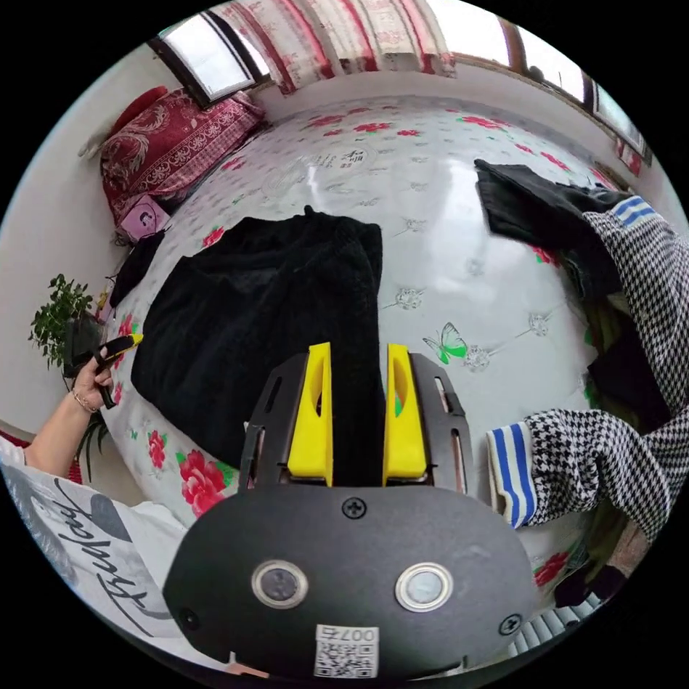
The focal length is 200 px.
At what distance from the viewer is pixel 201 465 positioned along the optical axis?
0.929 feet

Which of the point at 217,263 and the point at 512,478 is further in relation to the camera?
the point at 217,263

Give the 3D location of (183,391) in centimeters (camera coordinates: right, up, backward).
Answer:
(-29.5, -8.4, -29.8)

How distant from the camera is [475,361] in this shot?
24.0 cm

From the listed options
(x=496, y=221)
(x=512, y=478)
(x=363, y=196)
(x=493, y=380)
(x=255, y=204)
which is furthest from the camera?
(x=255, y=204)

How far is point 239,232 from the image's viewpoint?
411 millimetres

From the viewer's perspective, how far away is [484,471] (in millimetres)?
191

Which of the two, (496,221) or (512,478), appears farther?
(496,221)

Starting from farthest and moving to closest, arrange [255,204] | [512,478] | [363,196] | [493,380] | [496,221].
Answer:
[255,204]
[363,196]
[496,221]
[493,380]
[512,478]

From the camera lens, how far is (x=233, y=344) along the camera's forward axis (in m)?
0.304

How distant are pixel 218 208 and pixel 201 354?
64.0 cm

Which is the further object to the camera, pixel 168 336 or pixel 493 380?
pixel 168 336

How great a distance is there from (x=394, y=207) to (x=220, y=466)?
59.8 cm

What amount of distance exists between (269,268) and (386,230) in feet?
0.771

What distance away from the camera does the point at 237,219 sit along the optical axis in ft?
1.665

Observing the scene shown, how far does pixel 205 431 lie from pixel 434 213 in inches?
22.59

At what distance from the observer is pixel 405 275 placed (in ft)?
1.005

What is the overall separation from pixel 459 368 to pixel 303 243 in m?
0.345

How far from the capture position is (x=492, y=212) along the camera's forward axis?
0.292 m

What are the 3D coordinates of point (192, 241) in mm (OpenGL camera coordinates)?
(-547, 373, -558)

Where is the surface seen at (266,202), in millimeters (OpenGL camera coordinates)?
(-231, 421, -497)

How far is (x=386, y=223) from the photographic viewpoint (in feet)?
1.162

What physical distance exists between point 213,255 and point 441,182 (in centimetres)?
58.1
